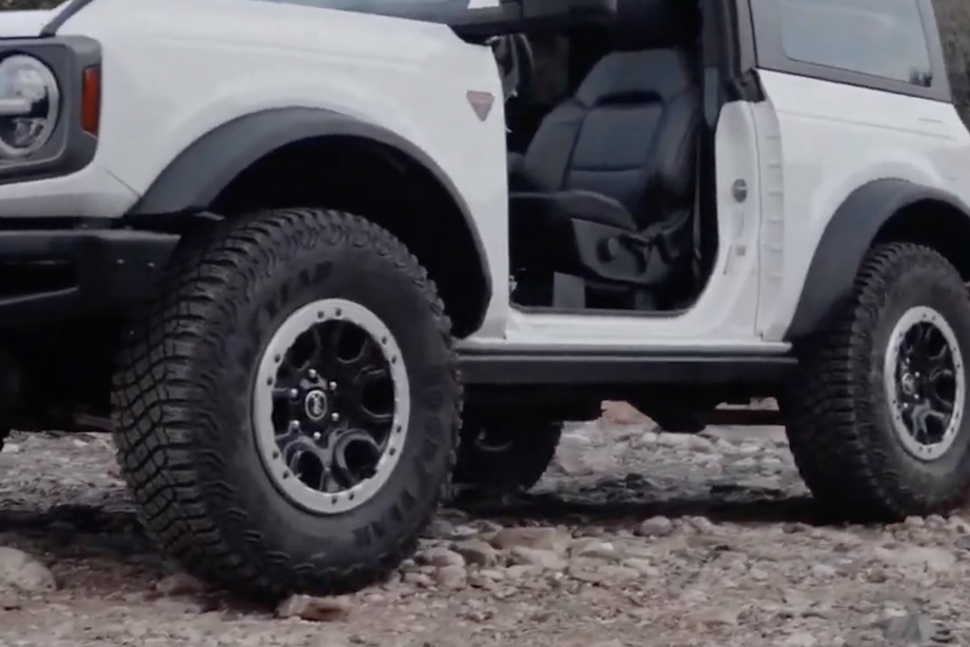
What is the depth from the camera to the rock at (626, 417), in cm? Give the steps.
Edges: (599, 417), (652, 421)
True span parallel to the image plane ≈ 26.9 cm
Span in pixels = √((652 - 599)² + (421 - 417)²) = 53 px
Focal length ≈ 1920 px
Distance = focal length · true span / span in pixels = 1920 · 26.9 / 53 = 974.5 cm
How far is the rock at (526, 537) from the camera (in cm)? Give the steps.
Edges: (492, 537), (570, 541)
True span parallel to the image plane ≈ 19.9 cm
Span in pixels = √((570 - 492)² + (541 - 537)²) = 78 px
Distance = focal length · true span / span in pixels = 1920 · 19.9 / 78 = 489.8 cm
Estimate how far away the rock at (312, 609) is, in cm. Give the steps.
Edges: (277, 605), (349, 611)
True span parallel to the image plane ≈ 14.6 cm
Span in pixels = √((349 - 277)² + (611 - 605)²) = 72 px
Distance = focal length · true span / span in pixels = 1920 · 14.6 / 72 = 389.3 cm
